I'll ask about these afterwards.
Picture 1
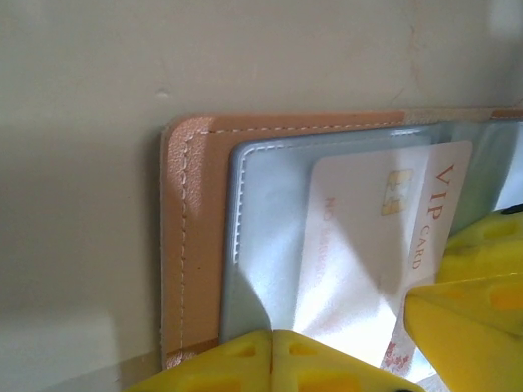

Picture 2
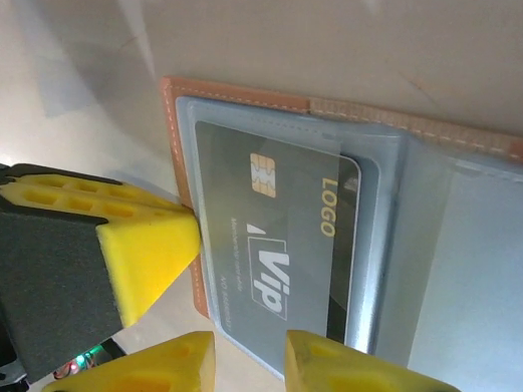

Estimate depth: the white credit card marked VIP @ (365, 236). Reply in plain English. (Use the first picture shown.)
It's 10.0 centimeters away.
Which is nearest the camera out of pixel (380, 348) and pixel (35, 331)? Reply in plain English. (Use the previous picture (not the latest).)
Pixel (35, 331) is in front.
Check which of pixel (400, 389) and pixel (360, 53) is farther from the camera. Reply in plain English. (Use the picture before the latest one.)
Pixel (360, 53), I'd say.
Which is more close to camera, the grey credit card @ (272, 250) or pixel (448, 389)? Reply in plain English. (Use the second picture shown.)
Pixel (448, 389).
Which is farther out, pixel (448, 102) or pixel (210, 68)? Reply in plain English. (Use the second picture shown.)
Pixel (210, 68) is further away.
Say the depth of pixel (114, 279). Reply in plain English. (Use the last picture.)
Approximately 11.5 centimeters.
